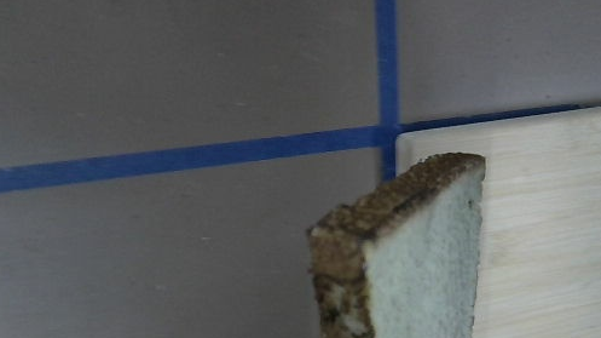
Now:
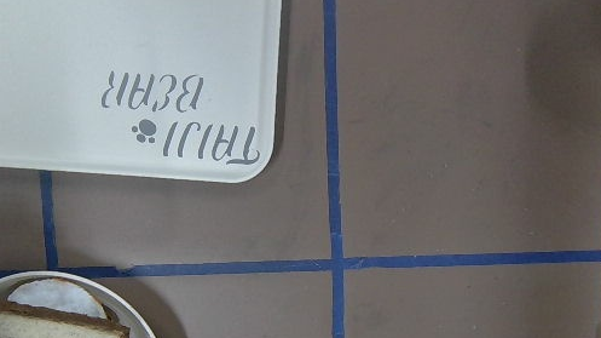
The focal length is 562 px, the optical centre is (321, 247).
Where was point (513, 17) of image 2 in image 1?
out of view
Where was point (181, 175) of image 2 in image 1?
out of view
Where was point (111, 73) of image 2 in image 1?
out of view
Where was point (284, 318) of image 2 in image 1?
out of view
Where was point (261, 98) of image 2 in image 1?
out of view
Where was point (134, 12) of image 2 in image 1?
out of view
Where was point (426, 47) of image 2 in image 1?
out of view
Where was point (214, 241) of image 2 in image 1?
out of view
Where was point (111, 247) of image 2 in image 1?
out of view
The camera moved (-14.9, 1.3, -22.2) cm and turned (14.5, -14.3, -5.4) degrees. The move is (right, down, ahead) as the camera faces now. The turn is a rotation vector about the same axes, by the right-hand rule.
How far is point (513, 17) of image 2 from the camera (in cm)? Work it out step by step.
Match in image 1: out of view, so can't triangulate
Depth by eye ≈ 46.2 cm
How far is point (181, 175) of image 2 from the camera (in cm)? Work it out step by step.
Match in image 1: out of view, so can't triangulate
Depth by eye ≈ 47.4 cm
